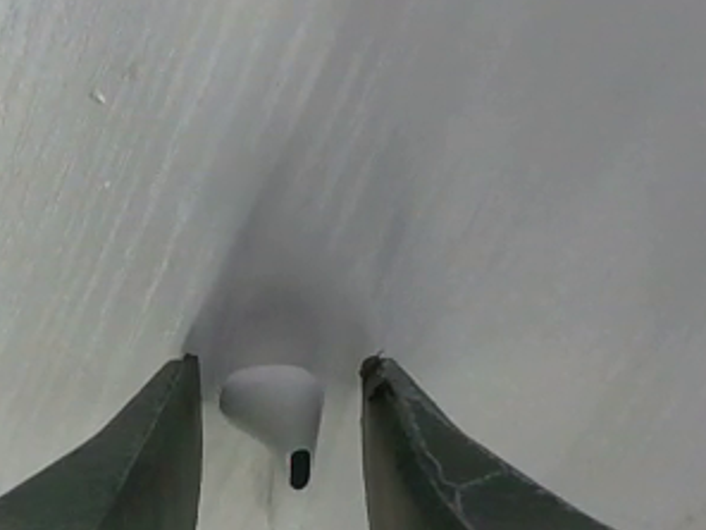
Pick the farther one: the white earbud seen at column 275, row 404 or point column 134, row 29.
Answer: white earbud seen at column 275, row 404
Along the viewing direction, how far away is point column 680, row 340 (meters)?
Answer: 0.160
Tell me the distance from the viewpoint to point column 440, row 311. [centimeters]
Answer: 15.2
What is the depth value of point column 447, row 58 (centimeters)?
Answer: 13.8
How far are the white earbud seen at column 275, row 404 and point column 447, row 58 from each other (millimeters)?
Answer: 60
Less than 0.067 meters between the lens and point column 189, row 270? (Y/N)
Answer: N
